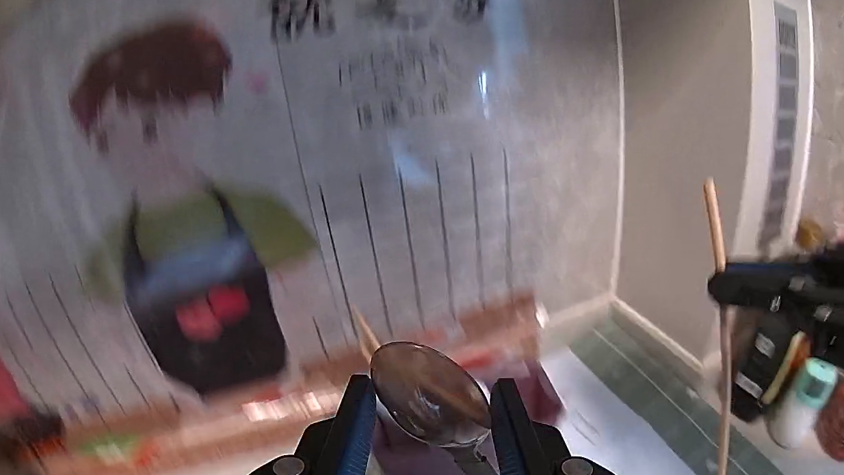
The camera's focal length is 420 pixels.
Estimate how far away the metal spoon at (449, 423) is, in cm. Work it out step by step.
Physical size ≈ 2.5 cm
Edges: (431, 445), (480, 387)
Apparent size = √((480 - 431)² + (445 - 387)²) = 76 px
Depth = focal length × physical size / apparent size = 420 × 2.5 / 76 = 13.8 cm
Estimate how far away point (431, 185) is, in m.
0.434
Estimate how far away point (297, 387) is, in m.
0.483
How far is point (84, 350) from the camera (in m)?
0.357
